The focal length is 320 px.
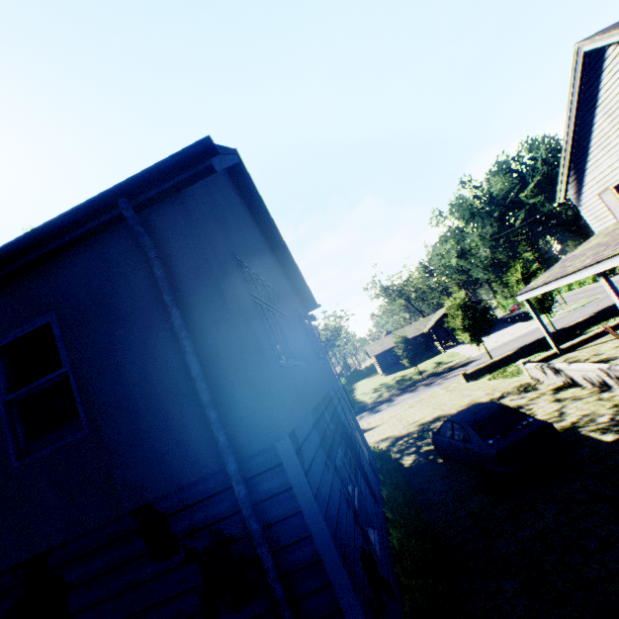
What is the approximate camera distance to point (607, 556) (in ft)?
16.5

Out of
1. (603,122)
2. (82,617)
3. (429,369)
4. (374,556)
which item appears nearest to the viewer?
(82,617)

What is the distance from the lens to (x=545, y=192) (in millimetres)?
73477

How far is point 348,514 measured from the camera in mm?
4436

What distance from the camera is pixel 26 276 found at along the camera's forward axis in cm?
416

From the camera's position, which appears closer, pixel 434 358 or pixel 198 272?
pixel 198 272

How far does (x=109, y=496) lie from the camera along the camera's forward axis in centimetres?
354

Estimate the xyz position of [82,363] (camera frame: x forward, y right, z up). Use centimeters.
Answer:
(384, -275, -65)

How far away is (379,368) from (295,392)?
55.6m

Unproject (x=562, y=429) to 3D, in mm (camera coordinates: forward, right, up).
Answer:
(9497, 7575, -3598)

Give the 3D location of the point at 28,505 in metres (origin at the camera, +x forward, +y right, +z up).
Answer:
(3.66, -3.23, -2.25)

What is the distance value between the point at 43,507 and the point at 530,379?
18084mm

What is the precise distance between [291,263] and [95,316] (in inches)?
350

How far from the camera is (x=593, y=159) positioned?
566 inches

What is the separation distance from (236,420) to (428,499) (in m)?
8.28

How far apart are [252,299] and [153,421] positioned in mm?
2316

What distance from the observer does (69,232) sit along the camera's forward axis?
385cm

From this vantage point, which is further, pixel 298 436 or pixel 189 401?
pixel 298 436

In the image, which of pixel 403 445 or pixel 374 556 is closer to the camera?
pixel 374 556

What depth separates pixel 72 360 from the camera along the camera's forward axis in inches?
152

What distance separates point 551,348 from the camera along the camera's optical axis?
23.7 meters

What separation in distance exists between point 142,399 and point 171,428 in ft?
1.60

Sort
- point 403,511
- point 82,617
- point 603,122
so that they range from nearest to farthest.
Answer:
point 82,617, point 403,511, point 603,122
